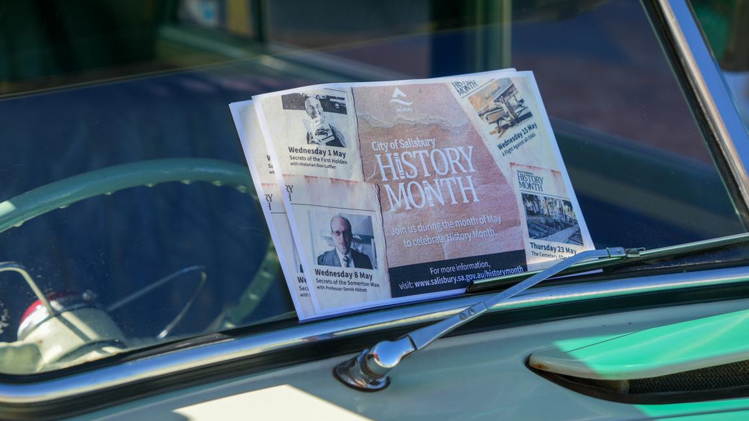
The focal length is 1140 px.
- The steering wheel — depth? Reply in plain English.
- Judging by eye, the steering wheel is 116.7 cm from the camera.
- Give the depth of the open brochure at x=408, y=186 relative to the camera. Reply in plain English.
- The camera is separated from the open brochure at x=408, y=186 by 111.7 cm.
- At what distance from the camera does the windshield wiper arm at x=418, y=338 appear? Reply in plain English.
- The estimated depth of the windshield wiper arm at x=418, y=338 from the camera is 101.4 cm.
